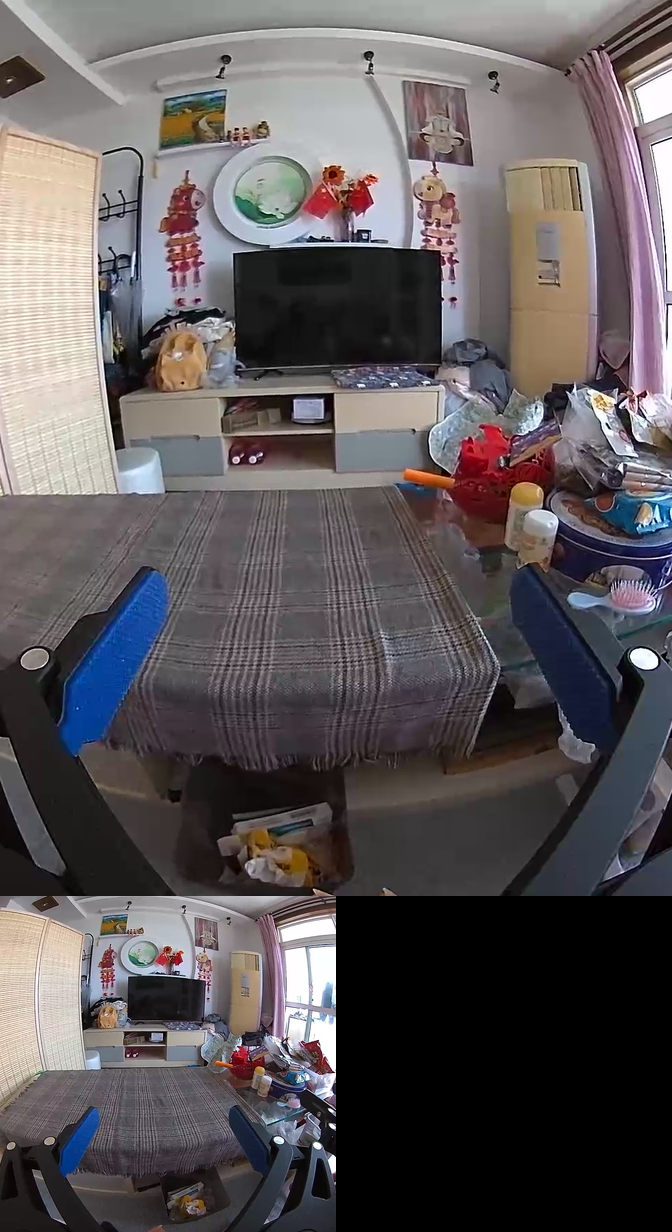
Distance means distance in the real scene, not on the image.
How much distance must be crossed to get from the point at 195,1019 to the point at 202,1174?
6.526 feet

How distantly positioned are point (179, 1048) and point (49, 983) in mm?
1490

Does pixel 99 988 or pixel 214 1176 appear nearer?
pixel 214 1176

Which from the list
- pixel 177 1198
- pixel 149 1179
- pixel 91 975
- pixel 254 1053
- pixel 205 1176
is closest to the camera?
pixel 177 1198

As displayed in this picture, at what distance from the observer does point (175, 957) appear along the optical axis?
6.071ft

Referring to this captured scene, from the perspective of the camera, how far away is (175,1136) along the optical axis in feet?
1.311

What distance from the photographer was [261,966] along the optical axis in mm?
1566

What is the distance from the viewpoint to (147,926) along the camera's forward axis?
1698 millimetres

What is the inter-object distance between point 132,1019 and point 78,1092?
64.47 inches

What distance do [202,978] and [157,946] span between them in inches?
32.80

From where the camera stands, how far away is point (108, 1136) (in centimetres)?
38.3

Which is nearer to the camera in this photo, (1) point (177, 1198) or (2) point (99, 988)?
(1) point (177, 1198)

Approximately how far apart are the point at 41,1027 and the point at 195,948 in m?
2.254

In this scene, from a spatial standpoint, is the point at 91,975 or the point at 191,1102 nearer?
the point at 191,1102

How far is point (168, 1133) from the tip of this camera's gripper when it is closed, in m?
0.324

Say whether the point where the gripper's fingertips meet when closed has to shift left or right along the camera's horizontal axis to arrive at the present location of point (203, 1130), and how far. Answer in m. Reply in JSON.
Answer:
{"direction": "right", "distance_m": 0.104}

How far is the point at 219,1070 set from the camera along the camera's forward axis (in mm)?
858

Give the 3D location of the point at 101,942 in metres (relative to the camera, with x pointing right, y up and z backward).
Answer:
(-0.971, 1.794, -1.675)

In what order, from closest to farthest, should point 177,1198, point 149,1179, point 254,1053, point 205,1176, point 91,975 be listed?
point 177,1198
point 205,1176
point 149,1179
point 254,1053
point 91,975

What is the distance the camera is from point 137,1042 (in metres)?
1.876

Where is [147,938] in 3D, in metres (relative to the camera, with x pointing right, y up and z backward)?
(-0.290, 1.818, -1.770)

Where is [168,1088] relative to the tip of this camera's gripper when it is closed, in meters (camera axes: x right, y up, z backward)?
(0.004, -0.069, -0.525)

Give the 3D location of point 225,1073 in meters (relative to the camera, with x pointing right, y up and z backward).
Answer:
(0.310, -0.048, -0.822)

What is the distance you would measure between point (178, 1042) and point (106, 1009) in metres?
0.946

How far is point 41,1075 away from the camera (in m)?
0.673

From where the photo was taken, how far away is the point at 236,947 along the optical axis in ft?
6.358

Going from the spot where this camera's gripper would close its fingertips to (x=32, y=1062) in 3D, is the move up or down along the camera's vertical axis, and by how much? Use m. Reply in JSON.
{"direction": "up", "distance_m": 0.042}
